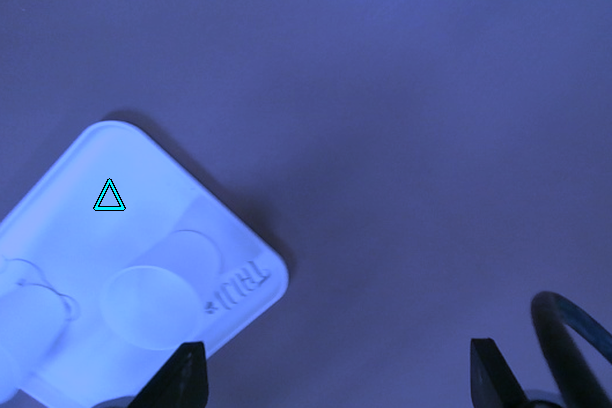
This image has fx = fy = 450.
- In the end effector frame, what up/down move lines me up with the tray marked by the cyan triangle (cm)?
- 2 cm up
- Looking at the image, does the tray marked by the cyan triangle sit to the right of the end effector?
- no
